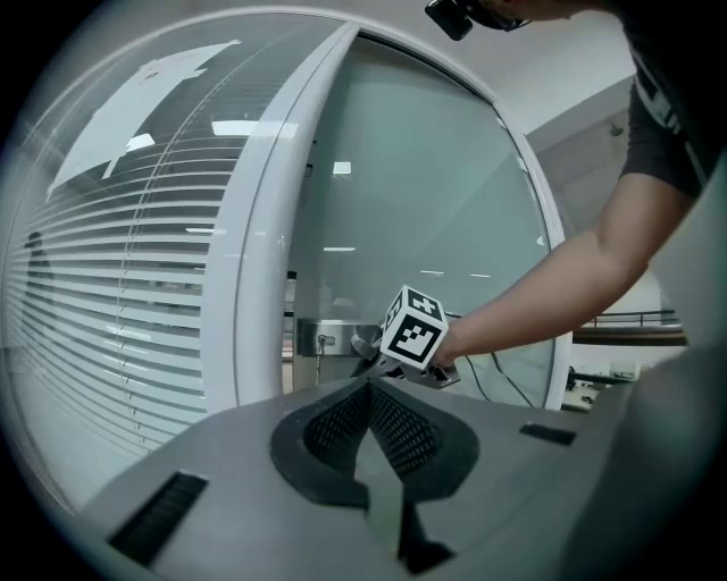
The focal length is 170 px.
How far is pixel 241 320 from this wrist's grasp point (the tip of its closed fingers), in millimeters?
117

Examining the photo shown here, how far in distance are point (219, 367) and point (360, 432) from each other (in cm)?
12.6

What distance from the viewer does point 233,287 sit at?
12.6cm

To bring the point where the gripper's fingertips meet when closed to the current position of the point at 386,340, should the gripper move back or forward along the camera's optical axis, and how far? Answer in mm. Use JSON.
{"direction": "forward", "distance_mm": 88}

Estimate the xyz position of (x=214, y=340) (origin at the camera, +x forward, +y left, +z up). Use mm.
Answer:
(115, 128, -42)

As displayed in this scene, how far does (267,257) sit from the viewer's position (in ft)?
0.459

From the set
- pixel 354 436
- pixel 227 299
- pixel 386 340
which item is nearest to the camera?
pixel 354 436

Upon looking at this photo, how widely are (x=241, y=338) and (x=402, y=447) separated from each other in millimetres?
140

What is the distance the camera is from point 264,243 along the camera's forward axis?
13.8 centimetres

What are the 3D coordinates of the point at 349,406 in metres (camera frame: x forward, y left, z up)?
(0.083, 0.009, -0.063)

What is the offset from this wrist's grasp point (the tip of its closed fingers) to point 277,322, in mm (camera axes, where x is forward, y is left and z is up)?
(48, 94, 22)

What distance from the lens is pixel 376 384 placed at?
0.097 m

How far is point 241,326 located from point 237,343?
15 mm

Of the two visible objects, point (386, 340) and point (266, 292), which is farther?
point (386, 340)

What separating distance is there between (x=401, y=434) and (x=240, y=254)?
176 mm

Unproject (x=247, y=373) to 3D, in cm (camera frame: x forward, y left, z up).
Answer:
(12.1, 10.1, -7.1)

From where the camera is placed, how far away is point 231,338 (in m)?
0.120

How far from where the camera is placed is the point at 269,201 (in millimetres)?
143

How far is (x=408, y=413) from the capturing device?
0.069m

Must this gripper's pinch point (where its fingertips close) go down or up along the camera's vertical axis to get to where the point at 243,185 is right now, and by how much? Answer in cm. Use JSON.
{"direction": "up", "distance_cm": 16.0}

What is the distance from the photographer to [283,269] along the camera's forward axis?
6.52 inches

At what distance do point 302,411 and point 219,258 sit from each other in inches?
5.65

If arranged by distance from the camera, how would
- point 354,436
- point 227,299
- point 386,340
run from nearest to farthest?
point 354,436 < point 227,299 < point 386,340

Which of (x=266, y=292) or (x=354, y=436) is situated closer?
(x=354, y=436)

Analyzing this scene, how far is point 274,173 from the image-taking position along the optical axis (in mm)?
146

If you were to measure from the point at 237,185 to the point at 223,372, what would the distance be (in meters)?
0.178
